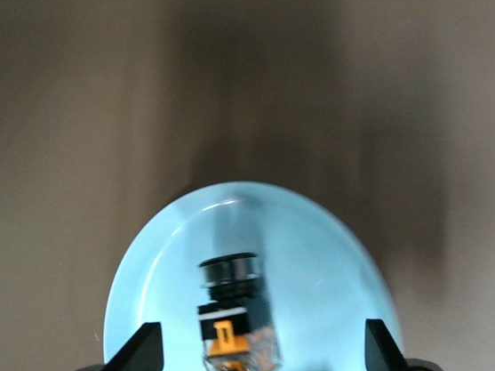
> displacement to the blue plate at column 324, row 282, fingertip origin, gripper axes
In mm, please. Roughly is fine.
right: 31 mm, up: 11 mm, forward: 32 mm
